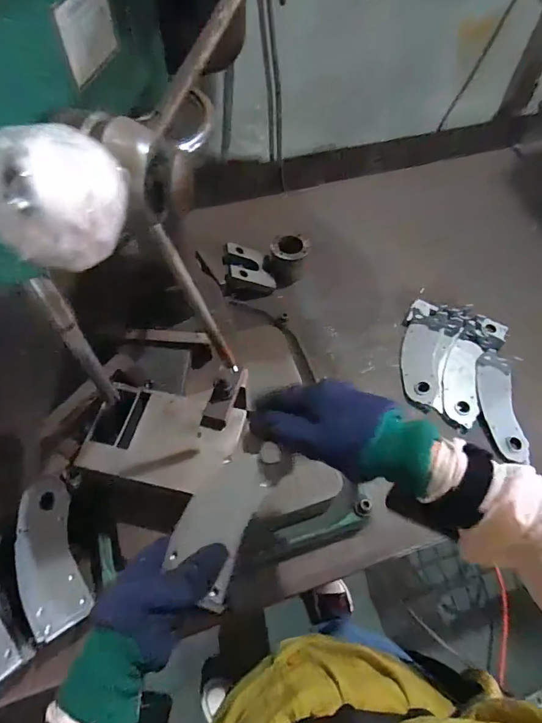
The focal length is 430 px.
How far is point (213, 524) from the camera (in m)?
0.387
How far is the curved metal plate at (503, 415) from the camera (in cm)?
71.2
